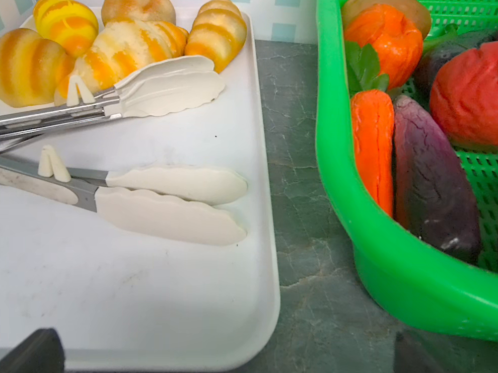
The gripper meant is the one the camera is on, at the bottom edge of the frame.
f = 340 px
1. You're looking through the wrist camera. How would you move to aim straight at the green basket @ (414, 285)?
6.1 cm right; 0.6 cm up.
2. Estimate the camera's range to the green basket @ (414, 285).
10.7 cm.
